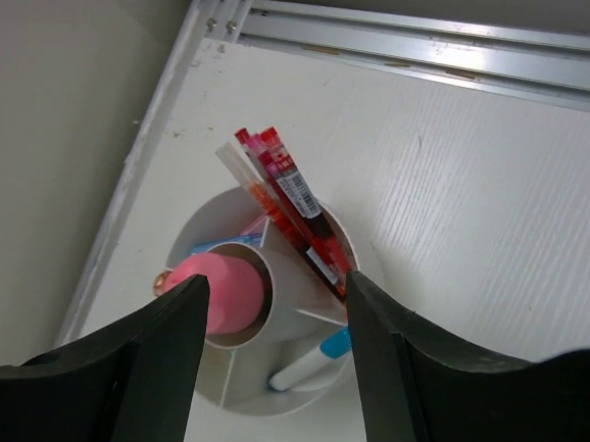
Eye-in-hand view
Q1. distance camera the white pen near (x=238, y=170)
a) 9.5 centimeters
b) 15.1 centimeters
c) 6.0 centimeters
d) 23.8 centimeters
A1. d)

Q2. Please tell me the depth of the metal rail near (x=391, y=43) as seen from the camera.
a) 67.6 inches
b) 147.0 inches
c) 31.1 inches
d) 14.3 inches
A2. d)

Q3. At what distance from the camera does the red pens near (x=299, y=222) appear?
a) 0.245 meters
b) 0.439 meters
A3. a)

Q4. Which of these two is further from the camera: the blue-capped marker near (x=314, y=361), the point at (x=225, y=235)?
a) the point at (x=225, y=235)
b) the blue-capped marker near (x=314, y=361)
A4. a)

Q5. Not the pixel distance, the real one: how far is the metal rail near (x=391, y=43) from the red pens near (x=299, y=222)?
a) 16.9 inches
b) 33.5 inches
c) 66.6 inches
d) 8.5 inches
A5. d)

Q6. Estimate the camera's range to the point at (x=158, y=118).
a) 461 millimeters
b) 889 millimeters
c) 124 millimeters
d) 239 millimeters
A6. a)

